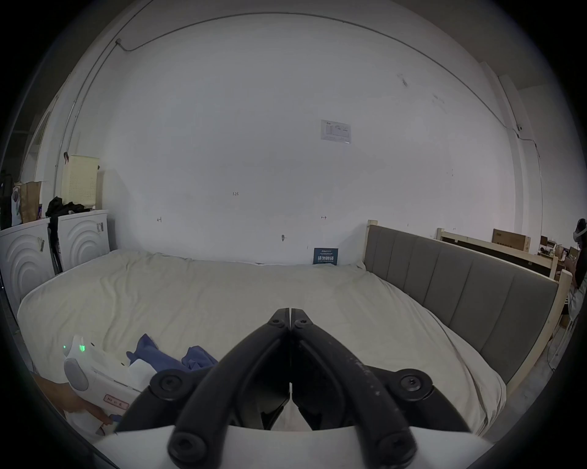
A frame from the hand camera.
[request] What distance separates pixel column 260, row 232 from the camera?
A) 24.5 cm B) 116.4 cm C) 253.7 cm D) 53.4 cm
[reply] B
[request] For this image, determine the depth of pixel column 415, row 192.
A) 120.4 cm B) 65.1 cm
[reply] A
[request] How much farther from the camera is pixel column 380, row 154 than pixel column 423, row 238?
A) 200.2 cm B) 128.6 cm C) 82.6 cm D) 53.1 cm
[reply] D
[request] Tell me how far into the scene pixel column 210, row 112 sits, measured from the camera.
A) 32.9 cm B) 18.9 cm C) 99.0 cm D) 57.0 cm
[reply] C
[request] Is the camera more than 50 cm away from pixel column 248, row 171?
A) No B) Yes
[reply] B
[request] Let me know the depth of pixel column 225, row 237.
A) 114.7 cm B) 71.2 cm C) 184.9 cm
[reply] A
